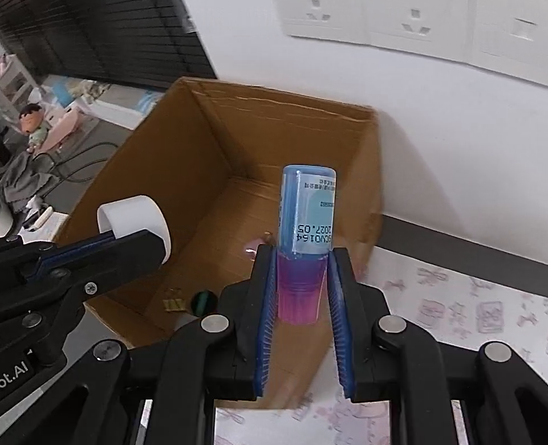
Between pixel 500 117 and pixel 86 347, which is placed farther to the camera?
pixel 86 347

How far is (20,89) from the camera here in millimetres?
890

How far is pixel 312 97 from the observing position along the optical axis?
0.350 m

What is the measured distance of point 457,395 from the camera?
0.068 meters

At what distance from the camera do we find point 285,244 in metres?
0.123

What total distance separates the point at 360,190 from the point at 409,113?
0.090m

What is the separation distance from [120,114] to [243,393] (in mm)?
795

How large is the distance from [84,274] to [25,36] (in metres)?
1.142

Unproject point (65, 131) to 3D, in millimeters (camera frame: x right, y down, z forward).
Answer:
(-603, -235, 858)

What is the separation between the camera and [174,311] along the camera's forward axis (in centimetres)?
50.2

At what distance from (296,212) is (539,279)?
448 mm

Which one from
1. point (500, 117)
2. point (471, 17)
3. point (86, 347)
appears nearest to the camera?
point (471, 17)

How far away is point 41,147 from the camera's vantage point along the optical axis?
881mm

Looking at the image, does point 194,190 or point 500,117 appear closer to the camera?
point 500,117

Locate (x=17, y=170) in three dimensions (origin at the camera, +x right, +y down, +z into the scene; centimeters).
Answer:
(-69.2, -10.9, 75.9)

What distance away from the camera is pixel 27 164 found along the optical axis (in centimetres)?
77.2

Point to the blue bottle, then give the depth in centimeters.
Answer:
[308,214], 12.1 centimeters

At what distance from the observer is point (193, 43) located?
0.455 m
